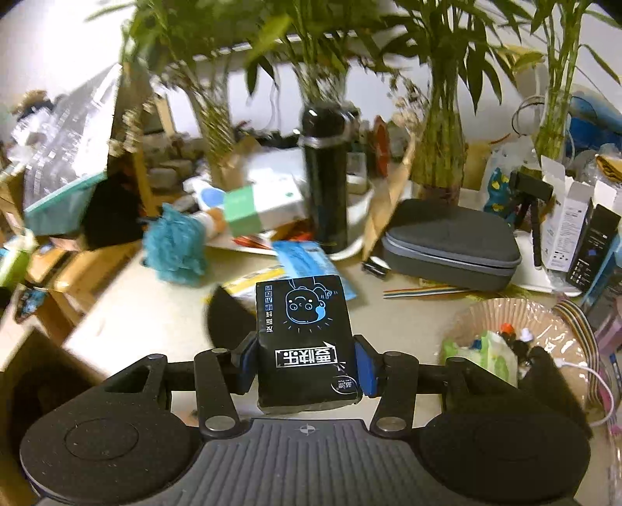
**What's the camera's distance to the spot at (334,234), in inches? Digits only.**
18.3

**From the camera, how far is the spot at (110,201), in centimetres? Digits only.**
64.3

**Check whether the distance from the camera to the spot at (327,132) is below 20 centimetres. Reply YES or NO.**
NO

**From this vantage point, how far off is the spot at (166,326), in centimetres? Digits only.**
40.8

